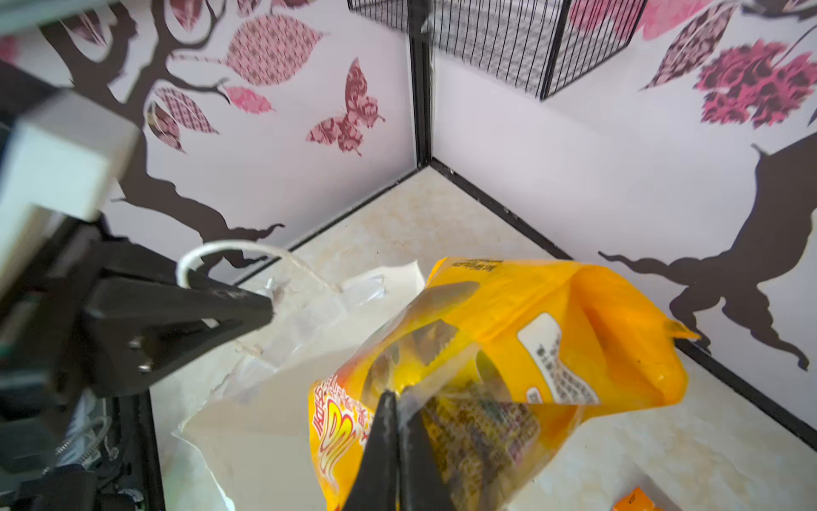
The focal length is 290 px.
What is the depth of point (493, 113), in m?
0.554
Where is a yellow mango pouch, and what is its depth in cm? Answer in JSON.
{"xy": [523, 348], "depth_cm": 10.6}
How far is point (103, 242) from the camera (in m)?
0.150
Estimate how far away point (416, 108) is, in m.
0.676
